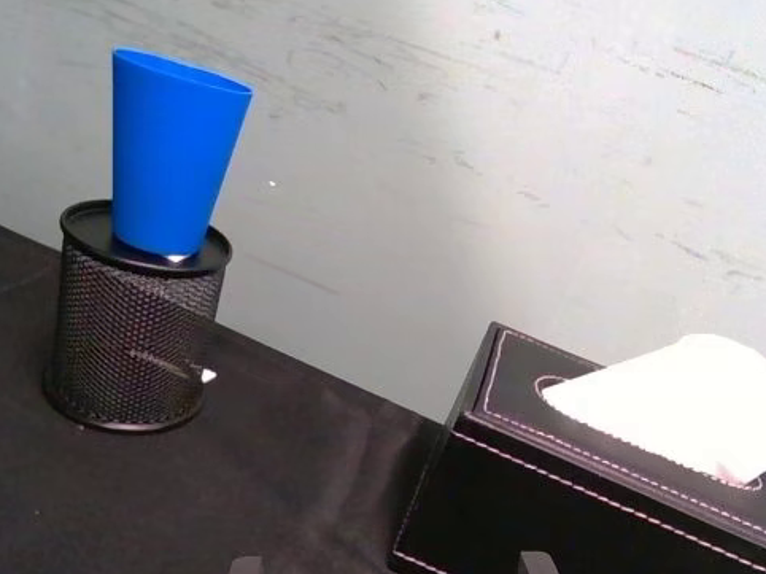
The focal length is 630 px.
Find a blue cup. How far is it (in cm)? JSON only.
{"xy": [178, 113], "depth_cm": 26.4}
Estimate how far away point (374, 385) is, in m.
0.747
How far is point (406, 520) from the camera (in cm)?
30.2
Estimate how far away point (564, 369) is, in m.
0.340
